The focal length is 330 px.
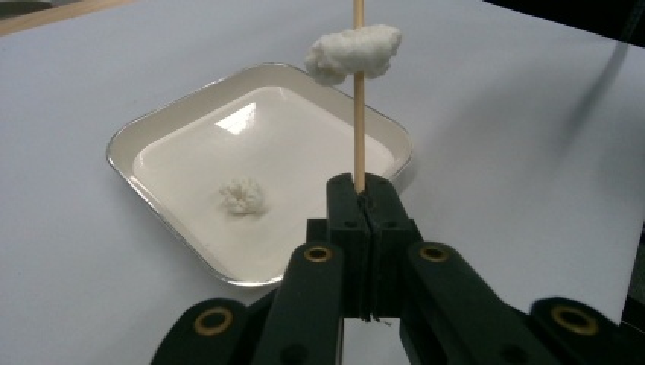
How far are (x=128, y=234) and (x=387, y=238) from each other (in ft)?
0.52

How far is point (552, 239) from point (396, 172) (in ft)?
0.32

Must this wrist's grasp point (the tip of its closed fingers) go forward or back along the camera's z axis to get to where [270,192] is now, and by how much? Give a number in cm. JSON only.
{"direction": "forward", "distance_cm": 8.7}

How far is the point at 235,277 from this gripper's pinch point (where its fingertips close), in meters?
0.08

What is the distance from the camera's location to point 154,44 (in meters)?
0.32

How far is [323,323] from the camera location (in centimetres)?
5.3

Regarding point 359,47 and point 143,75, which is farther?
point 143,75

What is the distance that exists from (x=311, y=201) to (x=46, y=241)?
0.470 feet

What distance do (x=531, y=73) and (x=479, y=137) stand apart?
127mm

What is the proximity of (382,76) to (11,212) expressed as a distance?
280mm

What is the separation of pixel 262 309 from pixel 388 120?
0.18m

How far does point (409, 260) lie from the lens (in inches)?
2.73

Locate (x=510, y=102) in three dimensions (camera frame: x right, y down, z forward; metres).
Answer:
(0.161, -0.069, 0.282)

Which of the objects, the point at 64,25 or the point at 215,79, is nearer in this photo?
the point at 215,79

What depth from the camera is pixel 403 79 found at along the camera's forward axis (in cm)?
29.9

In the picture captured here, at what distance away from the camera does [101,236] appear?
178 mm

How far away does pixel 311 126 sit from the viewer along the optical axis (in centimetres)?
24.3

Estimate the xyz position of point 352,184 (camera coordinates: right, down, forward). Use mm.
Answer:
(9, 1, 106)

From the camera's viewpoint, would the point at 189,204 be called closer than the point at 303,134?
Yes

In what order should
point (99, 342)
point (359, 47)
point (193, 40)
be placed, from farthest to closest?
point (193, 40) → point (99, 342) → point (359, 47)

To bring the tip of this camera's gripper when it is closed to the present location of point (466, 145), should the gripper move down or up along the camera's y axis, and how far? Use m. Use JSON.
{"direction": "up", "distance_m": 0.035}

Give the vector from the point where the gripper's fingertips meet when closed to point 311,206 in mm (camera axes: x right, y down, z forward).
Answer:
(-17, 6, 83)

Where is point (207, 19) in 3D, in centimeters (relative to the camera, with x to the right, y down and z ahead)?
(-12.6, -17.9, 35.8)

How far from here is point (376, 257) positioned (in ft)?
0.26

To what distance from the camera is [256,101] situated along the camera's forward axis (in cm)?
26.0

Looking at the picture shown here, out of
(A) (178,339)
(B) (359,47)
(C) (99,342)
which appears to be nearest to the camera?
(A) (178,339)

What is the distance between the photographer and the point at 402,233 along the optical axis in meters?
0.08
